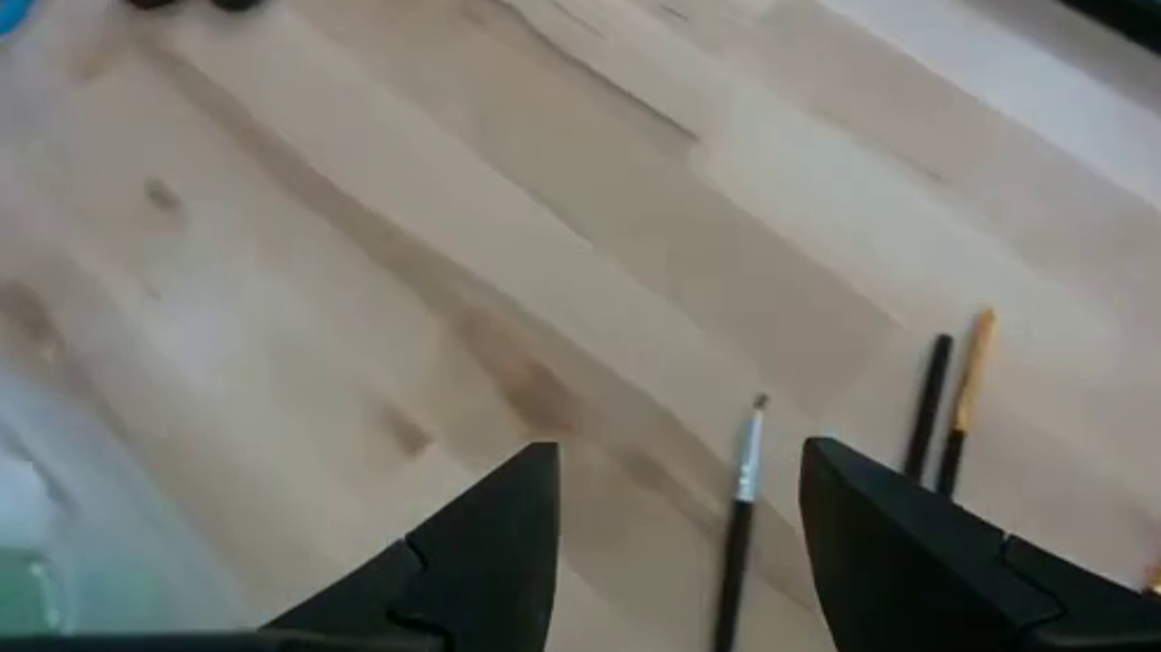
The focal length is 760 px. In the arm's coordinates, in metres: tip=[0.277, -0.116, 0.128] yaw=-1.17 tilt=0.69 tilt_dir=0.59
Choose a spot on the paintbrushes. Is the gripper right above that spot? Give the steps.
Paintbrushes: at (734, 569)
Going straight down, the gripper lands at: (724, 550)
Offset right in the image ≈ 0.002 m
Offset up in the image ≈ -0.005 m
Image right, in the arm's axes = (cos(yaw), sin(yaw)) = (cos(-1.17), sin(-1.17)) = (0.390, -0.921)
Image up, in the arm's axes = (-sin(yaw), cos(yaw)) = (0.921, 0.390)
Move = offset right * image right + offset up * image up = 0.002 * (0.390, -0.921) + (-0.005) * (0.921, 0.390) = (-0.004, -0.004) m
New position = tip + move = (0.277, -0.116) + (-0.004, -0.004) = (0.273, -0.120) m
Length of the move = sqrt((-0.004)^2 + (-0.004)^2) = 0.006 m
Lined up (within 0.02 m)? 0.006 < 0.02, so yes
